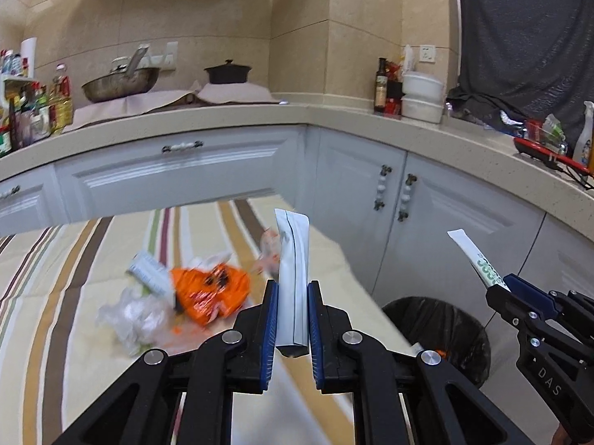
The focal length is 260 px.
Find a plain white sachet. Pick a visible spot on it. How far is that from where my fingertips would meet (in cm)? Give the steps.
Where the fingertips would meet: at (293, 293), depth ~ 13.1 cm
Plain white sachet: at (291, 277), depth ~ 12.3 cm
Ahead = object depth - fingertip depth = 12.3 - 13.1 = -0.8 cm
Right of the fingertips ~ -0.1 cm
Down from the fingertips ~ -1.0 cm
Distance = sqrt(ahead**2 + right**2 + down**2) = sqrt((-0.8)**2 + (-0.1)**2 + (-1.0)**2) = 1.3 cm
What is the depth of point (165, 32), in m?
0.799
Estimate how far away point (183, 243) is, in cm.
35.4
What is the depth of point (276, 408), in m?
0.161
